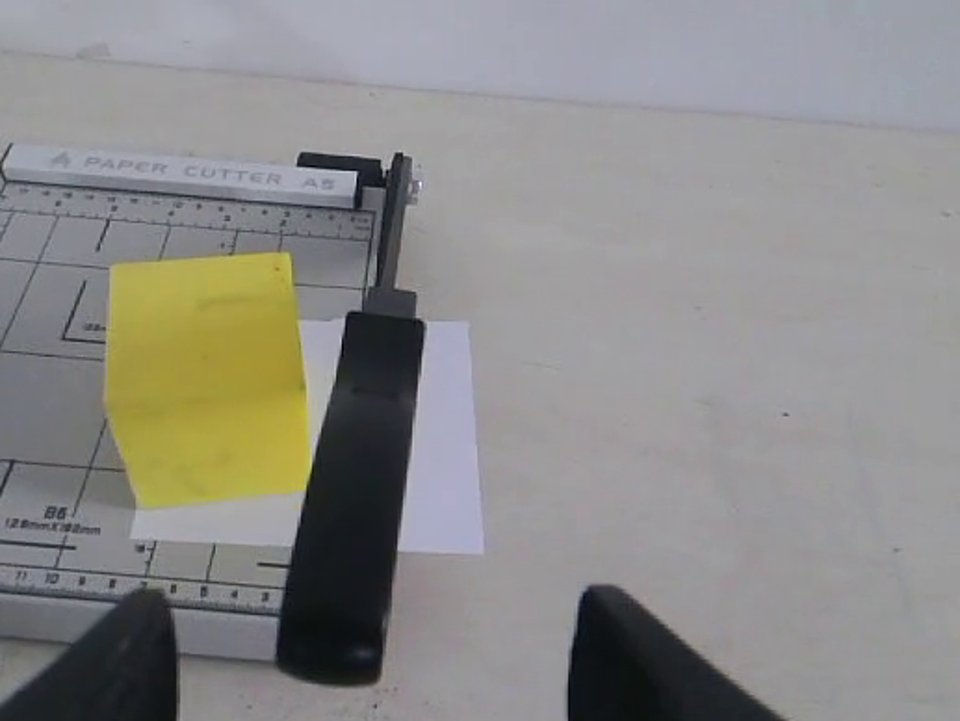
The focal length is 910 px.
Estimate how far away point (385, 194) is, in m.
0.429
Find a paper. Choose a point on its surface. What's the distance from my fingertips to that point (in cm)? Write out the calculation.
Where the fingertips would meet: pixel (374, 650), depth ~ 12.0 cm
Paper: pixel (207, 404), depth ~ 27.8 cm
Forward = object depth - fingertip depth = 27.8 - 12.0 = 15.8 cm
Right of the fingertips ~ -5.1 cm
Down from the fingertips ~ -3.3 cm
Total distance = sqrt(forward**2 + right**2 + down**2) = sqrt(15.8**2 + (-5.1)**2 + (-3.3)**2) = 16.9 cm
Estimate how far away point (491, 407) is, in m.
0.397
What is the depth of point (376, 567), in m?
0.146
